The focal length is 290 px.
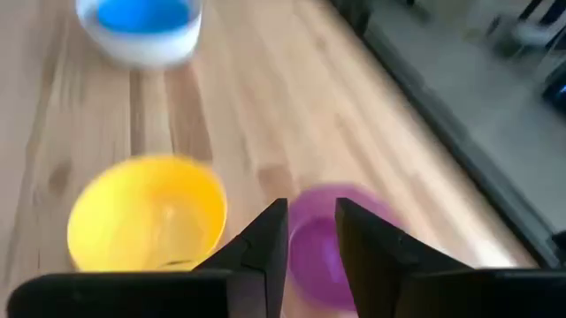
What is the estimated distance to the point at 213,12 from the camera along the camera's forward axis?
0.503m

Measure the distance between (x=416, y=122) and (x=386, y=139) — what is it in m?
0.070

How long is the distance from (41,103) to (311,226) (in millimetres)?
338

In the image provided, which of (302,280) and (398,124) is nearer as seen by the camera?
(302,280)

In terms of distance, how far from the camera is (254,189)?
312 mm

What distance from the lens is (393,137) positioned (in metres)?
0.397

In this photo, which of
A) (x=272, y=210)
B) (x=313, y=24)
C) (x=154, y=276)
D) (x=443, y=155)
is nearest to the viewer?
(x=154, y=276)

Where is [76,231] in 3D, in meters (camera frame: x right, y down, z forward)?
(-0.157, 0.054, 0.212)

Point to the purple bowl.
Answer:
[332, 243]

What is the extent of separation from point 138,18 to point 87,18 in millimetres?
78

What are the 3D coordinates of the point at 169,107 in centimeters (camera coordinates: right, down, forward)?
(-14.6, -6.7, 35.7)

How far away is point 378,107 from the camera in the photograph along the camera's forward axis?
42.9 centimetres

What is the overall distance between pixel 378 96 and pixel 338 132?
4.49 inches

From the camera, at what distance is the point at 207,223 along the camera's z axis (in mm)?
272

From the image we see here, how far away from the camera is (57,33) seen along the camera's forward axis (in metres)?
0.398

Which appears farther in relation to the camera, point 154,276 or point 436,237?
point 436,237

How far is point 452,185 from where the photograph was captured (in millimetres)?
365

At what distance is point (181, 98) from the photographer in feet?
1.213
